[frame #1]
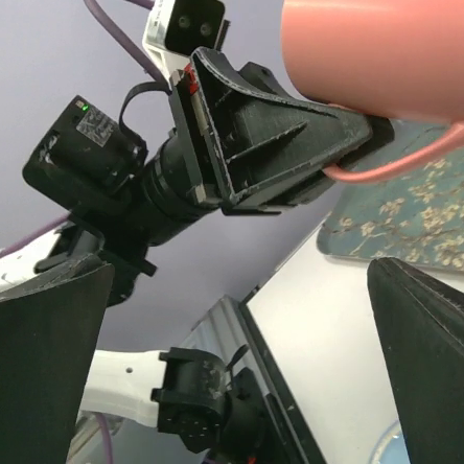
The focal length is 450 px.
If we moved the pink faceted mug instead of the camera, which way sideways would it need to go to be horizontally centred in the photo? left
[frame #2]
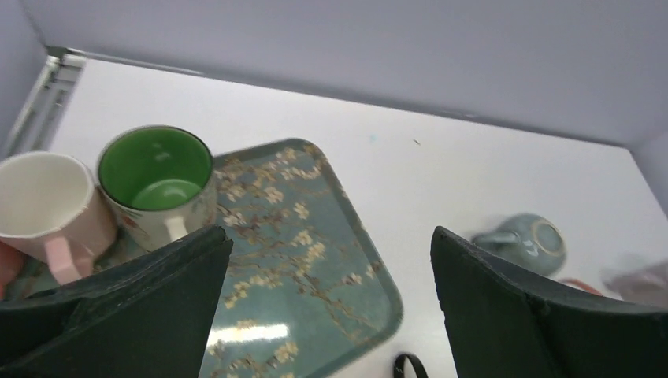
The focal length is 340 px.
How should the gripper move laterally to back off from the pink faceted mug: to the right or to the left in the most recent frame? right
